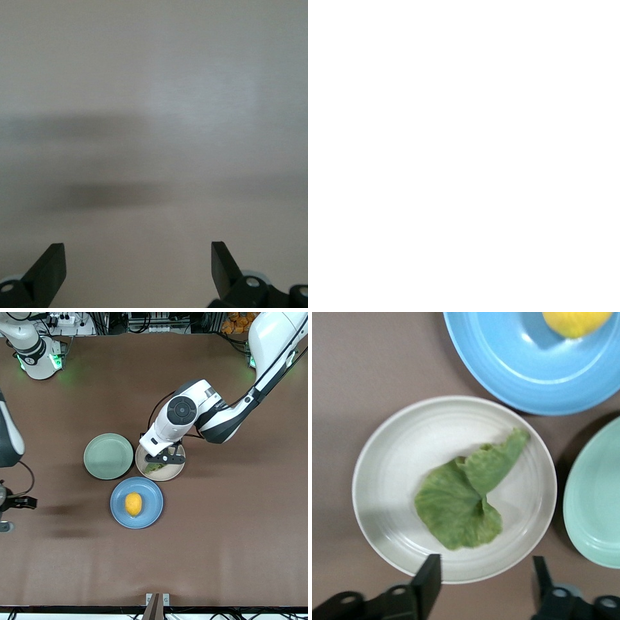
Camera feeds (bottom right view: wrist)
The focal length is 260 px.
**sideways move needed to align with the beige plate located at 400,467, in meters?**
0.089m left

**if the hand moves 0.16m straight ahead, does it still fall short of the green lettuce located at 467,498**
no

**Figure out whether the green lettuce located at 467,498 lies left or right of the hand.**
left

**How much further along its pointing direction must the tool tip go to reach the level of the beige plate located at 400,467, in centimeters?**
9.4cm

